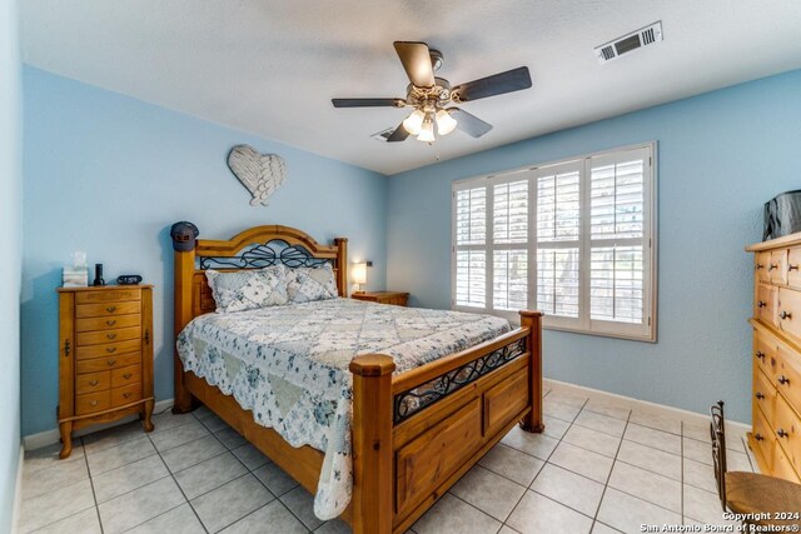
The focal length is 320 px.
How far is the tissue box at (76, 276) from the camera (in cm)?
235.7
